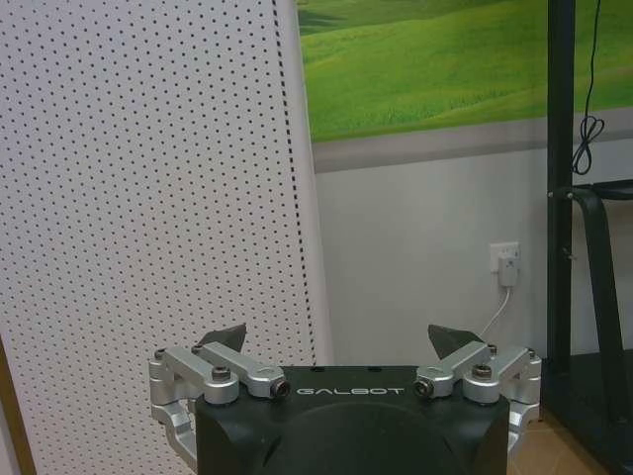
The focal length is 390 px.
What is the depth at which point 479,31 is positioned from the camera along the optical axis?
102.7 centimetres

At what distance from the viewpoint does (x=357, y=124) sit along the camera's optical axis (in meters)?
1.081

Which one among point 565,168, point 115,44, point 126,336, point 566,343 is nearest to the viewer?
point 115,44

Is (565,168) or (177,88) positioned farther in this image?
(565,168)

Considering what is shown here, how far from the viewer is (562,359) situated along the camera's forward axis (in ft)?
3.446

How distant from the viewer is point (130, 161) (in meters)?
0.592

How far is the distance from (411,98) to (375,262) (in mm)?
471

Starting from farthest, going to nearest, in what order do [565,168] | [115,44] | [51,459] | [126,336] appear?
[565,168] > [51,459] > [126,336] > [115,44]

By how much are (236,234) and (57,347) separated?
14.41 inches

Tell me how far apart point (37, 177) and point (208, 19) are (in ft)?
1.171

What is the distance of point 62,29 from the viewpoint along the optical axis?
560mm

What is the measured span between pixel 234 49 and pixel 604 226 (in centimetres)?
84.0

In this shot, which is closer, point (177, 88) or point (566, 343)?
point (177, 88)

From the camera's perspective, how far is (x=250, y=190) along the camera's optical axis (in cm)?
59.7

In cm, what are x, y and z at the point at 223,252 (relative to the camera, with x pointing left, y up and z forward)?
(14.9, -1.4, 61.5)

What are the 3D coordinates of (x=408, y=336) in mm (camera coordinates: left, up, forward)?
(-279, -285, 1195)

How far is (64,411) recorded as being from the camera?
672 millimetres

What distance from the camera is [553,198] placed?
0.973 m

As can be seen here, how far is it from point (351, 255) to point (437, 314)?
0.318m

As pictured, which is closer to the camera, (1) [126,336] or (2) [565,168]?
(1) [126,336]

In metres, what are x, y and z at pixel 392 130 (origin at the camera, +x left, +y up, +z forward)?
(-0.207, 0.315, 1.081)

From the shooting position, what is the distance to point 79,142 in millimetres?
589

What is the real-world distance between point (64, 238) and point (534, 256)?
45.69 inches
